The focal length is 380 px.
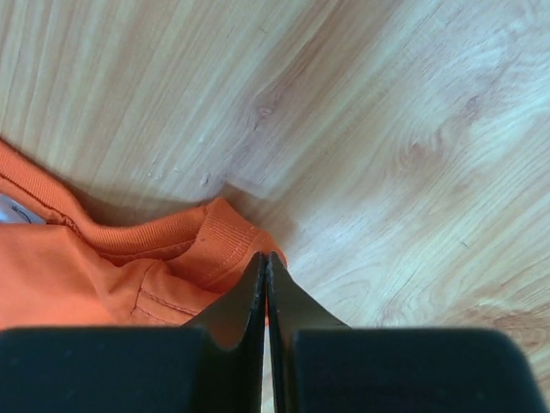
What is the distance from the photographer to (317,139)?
14.2 centimetres

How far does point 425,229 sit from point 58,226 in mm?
166

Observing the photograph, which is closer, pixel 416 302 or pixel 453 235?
pixel 453 235

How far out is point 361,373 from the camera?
31mm

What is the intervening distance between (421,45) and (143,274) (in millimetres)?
143

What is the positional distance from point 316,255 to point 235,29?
0.097 meters

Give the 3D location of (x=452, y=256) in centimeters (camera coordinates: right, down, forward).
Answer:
(7.4, 2.1, 15.7)

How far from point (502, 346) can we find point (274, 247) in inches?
5.01

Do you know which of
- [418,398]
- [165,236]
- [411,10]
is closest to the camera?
[418,398]

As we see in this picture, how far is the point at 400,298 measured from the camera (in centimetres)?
17.3

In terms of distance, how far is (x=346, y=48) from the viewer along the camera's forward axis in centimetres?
12.5

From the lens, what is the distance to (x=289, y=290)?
10.5 cm

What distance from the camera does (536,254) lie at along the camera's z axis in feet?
0.491

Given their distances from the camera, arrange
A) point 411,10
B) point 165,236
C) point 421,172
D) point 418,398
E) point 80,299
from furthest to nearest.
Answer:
point 80,299 > point 165,236 > point 421,172 > point 411,10 > point 418,398

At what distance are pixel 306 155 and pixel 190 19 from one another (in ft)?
0.206

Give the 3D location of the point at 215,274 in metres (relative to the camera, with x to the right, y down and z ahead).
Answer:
(-0.027, 0.030, 0.168)

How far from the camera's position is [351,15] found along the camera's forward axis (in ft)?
0.393

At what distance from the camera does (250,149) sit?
0.149 meters

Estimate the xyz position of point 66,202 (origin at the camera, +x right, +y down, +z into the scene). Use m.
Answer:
(-0.097, -0.002, 0.173)

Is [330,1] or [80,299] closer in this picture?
[330,1]

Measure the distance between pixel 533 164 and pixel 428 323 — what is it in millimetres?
85

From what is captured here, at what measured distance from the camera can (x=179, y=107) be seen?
145mm

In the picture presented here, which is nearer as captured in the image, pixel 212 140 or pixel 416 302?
pixel 212 140
